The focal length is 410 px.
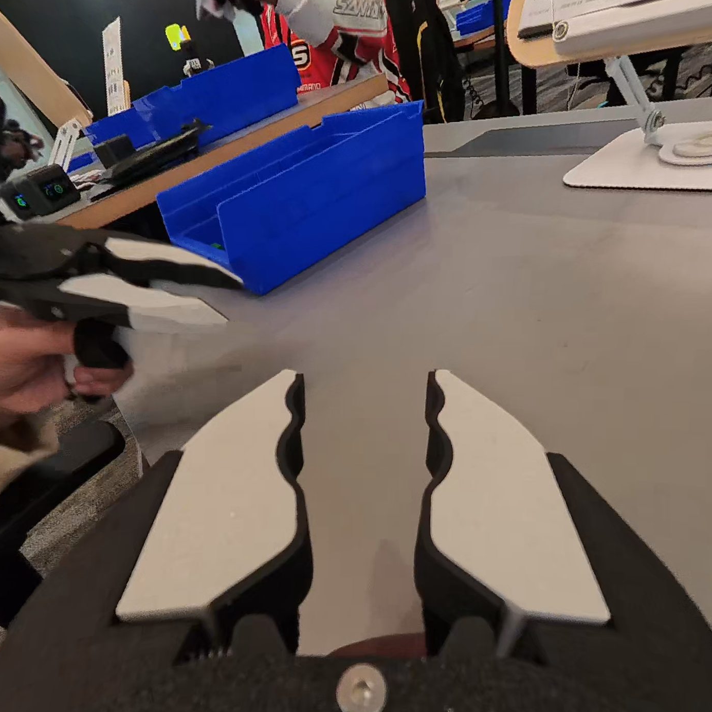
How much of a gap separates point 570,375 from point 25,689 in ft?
0.86

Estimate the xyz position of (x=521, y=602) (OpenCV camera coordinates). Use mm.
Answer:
(25, 38, 58)

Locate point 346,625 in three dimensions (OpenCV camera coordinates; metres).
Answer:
(-0.004, 0.118, 0.167)

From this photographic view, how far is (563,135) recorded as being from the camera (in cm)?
60.0

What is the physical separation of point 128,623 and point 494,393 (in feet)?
0.76

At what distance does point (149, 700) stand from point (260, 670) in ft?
0.04

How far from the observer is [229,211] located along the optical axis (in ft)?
1.35

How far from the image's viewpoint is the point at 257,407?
0.10m

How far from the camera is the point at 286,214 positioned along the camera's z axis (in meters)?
0.45

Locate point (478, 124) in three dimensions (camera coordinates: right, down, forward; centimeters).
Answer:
(22.1, -40.6, 79.4)

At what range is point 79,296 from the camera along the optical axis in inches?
9.72

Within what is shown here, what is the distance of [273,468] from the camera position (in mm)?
86

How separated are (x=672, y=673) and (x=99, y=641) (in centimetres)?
7.8

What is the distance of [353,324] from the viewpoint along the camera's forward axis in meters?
0.37

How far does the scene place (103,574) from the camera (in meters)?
0.06

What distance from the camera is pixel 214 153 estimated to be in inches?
30.70

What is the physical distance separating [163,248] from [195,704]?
0.32 m
